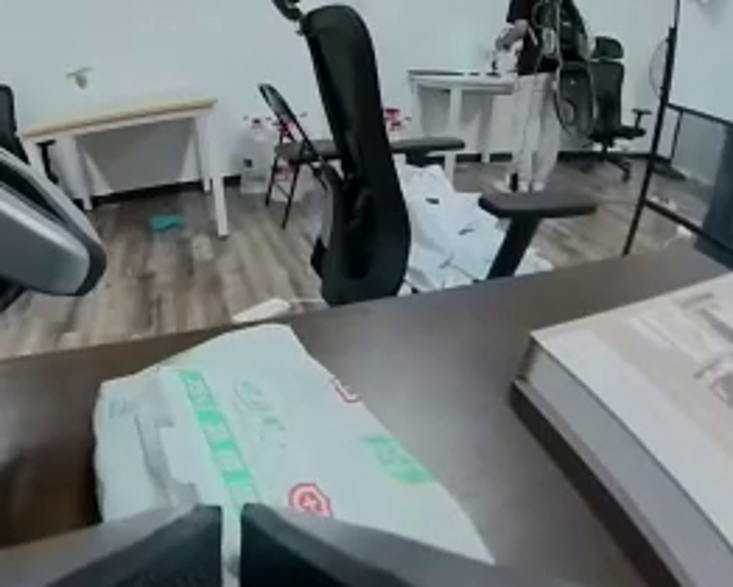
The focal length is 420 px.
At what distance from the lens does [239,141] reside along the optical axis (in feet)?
9.088

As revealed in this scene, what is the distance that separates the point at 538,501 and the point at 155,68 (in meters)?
2.998

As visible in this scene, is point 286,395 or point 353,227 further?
point 353,227

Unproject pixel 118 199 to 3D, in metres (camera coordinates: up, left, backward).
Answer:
(0.696, 1.727, -2.607)

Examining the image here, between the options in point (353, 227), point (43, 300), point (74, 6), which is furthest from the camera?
point (74, 6)

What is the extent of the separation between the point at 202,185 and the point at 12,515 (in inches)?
119.36

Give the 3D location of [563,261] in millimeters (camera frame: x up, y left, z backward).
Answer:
(168, -1051, -2284)

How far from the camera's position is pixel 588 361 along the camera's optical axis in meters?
0.233

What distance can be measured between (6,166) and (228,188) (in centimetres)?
297.5

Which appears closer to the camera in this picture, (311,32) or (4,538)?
(4,538)

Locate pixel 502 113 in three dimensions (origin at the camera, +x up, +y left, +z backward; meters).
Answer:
(1.533, -1.224, -3.625)

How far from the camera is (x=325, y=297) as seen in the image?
1.052 m

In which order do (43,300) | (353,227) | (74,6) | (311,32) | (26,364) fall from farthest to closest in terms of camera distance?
(74,6)
(43,300)
(353,227)
(311,32)
(26,364)

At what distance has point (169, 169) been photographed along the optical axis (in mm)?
2665

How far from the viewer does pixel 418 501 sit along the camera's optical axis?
0.150 m

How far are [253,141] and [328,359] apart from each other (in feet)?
9.420

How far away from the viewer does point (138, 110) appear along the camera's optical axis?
1705 millimetres

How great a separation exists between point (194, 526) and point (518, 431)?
19.8 cm

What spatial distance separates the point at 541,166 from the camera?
121.11 inches

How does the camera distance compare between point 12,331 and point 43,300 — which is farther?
point 43,300

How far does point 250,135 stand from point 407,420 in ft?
9.603

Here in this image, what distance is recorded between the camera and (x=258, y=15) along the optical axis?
2.472m

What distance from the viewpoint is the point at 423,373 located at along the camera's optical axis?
271 millimetres
